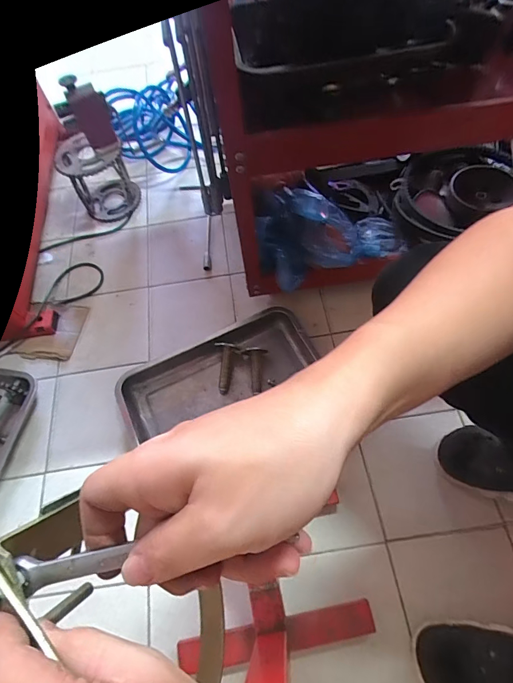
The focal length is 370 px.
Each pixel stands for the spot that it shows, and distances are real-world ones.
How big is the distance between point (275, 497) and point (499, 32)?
2.441 ft

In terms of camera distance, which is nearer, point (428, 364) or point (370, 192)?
point (428, 364)

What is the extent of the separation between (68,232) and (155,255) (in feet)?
0.753

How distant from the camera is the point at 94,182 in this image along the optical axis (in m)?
0.980

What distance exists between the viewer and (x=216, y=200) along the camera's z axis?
2.002 ft

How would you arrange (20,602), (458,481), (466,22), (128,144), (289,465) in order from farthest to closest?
(128,144) > (458,481) > (466,22) > (20,602) > (289,465)

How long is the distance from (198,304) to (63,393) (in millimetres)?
329

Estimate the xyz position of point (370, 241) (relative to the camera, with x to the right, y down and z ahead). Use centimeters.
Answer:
(22.7, -20.0, 74.8)

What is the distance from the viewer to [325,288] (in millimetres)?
788

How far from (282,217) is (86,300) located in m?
0.475

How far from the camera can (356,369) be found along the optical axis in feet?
0.533

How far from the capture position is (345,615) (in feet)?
1.804

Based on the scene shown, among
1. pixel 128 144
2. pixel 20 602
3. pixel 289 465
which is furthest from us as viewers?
pixel 128 144

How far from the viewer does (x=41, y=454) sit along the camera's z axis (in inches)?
27.75

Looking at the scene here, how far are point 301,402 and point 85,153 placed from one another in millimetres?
884

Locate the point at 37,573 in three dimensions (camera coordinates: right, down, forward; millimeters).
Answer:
(-98, 104, 168)

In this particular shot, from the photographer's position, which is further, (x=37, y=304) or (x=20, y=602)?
(x=37, y=304)

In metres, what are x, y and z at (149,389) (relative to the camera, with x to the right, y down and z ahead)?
(-0.213, 0.096, 0.748)

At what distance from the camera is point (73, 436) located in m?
0.721

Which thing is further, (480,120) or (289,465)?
(480,120)

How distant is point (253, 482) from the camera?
0.132 metres

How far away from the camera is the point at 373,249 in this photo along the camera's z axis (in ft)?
2.414

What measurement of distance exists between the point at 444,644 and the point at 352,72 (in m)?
0.786
